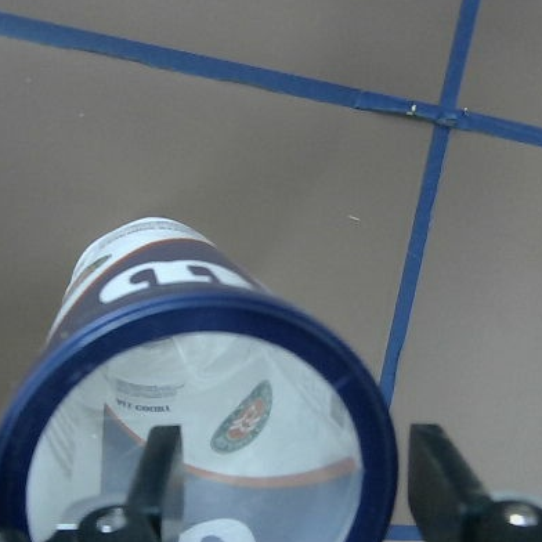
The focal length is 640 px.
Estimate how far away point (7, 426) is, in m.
0.14
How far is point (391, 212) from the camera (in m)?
0.34
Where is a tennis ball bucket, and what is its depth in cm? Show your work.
Pixel: (166, 336)
Opposite edges: (43, 351), (385, 526)
Apparent size = sqrt((385 - 43)^2 + (526 - 351)^2) = 384 px
Real size: about 9.5 cm
Depth = focal length * real size / apparent size = 640 * 9.5 / 384 = 15.8 cm
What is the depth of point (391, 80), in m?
0.33
